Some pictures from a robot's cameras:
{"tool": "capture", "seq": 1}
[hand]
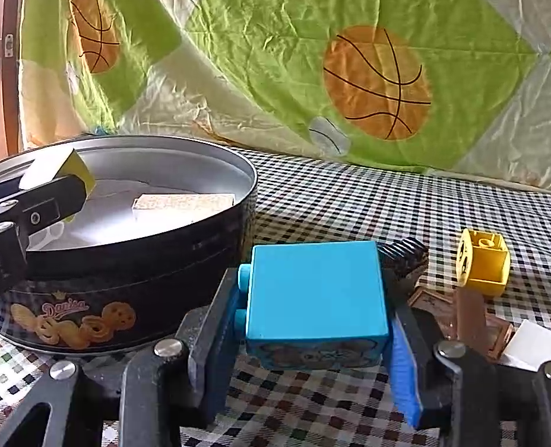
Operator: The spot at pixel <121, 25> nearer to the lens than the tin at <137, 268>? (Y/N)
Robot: N
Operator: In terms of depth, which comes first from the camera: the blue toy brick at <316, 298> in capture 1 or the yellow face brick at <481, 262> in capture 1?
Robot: The blue toy brick is closer to the camera.
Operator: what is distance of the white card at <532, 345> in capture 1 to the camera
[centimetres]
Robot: I'd estimate 15 centimetres.
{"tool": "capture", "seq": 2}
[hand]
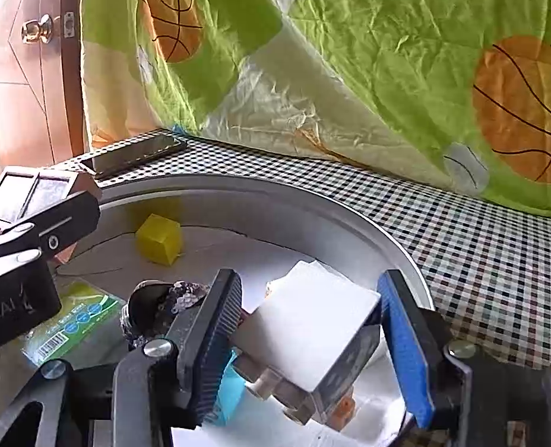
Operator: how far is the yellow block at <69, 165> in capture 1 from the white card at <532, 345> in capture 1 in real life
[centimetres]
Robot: Estimated: 25 centimetres.
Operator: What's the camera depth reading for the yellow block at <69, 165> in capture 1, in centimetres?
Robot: Maybe 16 centimetres.
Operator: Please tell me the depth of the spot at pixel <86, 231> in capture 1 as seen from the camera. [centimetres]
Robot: Close to 30 centimetres.
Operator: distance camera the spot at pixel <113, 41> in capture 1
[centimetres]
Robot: It's roughly 55 centimetres from the lens.
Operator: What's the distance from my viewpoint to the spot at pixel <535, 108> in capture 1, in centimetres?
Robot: About 40 centimetres.
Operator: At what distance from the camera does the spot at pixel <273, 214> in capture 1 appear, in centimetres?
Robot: Roughly 37 centimetres.
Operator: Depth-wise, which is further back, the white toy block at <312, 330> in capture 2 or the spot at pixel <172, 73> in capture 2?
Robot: The spot at pixel <172, 73> in capture 2 lies farther out.
